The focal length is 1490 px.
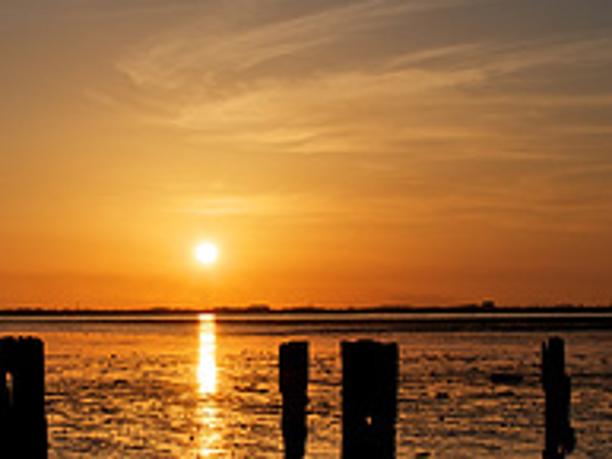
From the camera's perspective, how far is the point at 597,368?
2236 inches

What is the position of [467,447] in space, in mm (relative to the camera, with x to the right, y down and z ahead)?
(3016, 4109, 28537)

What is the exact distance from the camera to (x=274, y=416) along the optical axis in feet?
118

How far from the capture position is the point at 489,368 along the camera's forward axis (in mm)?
58159

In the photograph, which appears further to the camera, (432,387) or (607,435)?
(432,387)

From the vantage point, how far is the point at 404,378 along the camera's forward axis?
50.9m

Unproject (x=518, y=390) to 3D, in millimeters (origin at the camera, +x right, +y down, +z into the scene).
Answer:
(6208, 4750, 44776)

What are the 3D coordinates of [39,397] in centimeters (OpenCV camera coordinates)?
(-269, 170, 1494)

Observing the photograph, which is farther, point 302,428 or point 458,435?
point 458,435

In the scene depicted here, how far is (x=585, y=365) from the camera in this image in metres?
59.4

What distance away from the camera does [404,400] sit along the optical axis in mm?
40335

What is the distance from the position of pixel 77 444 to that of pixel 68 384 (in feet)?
64.2

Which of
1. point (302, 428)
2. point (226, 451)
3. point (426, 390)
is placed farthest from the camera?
point (426, 390)

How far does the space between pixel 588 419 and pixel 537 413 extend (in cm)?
195

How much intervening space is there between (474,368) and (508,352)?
17000 mm

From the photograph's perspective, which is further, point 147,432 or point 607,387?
point 607,387

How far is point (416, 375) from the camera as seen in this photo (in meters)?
53.6

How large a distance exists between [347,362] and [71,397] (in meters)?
27.3

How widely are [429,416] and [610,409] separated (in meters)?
4.79

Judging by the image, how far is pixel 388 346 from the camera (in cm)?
1572

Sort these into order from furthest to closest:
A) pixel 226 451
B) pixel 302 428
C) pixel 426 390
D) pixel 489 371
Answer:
1. pixel 489 371
2. pixel 426 390
3. pixel 226 451
4. pixel 302 428

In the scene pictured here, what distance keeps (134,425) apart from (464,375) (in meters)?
22.3

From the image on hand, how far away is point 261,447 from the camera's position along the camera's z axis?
28736 millimetres
